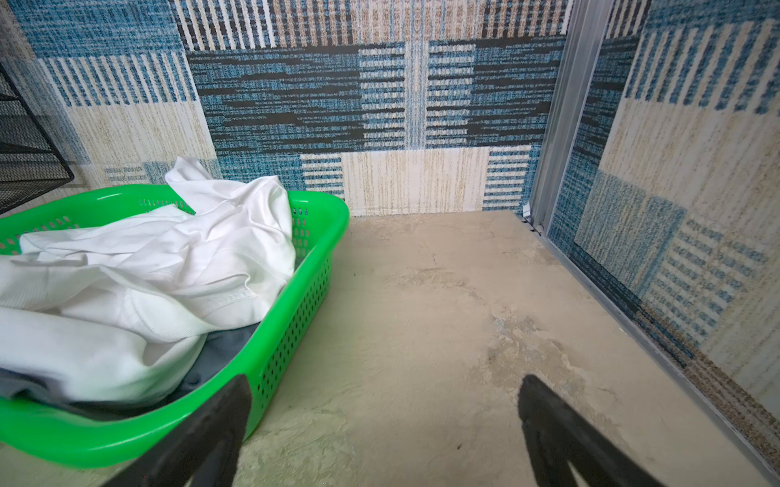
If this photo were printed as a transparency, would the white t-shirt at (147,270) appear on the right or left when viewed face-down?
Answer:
Right
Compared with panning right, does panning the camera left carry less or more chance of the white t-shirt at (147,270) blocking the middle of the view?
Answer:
More
